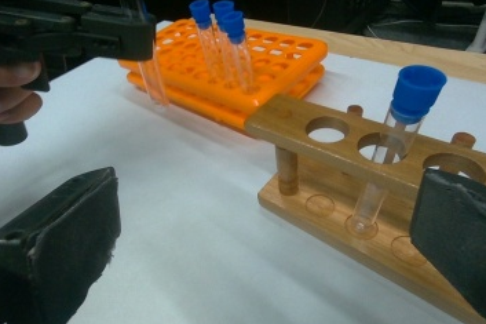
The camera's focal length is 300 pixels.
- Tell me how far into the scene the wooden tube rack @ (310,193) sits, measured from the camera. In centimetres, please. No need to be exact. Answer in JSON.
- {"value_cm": 22}
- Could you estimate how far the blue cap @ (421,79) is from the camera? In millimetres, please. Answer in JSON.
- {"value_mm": 115}
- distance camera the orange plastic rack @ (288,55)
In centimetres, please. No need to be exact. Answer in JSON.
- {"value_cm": 31}
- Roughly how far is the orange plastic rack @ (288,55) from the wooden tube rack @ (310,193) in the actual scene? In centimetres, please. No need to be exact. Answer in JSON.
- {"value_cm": 16}
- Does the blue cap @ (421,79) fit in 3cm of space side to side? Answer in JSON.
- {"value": true}
